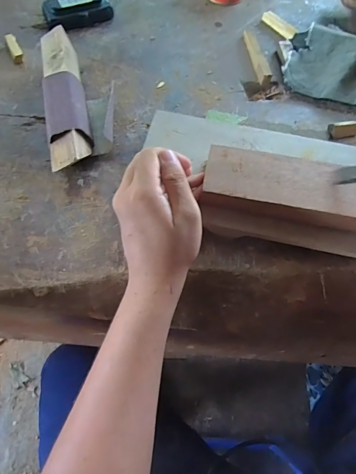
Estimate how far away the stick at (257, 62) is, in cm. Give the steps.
Opposite edges: (247, 30), (267, 87)
Physical size ≈ 9.5 cm
Size in pixels = √((267 − 247)² + (87 − 30)²) = 60 px
Focal length ≈ 320 px
Distance = focal length × physical size / size in pixels = 320 × 9.5 / 60 = 50.7 cm
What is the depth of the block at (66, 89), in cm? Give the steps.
Opposite edges: (55, 26), (73, 163)
Physical size ≈ 17.9 cm
Size in pixels = √((73 − 55)² + (163 − 26)²) = 138 px
Distance = focal length × physical size / size in pixels = 320 × 17.9 / 138 = 41.5 cm
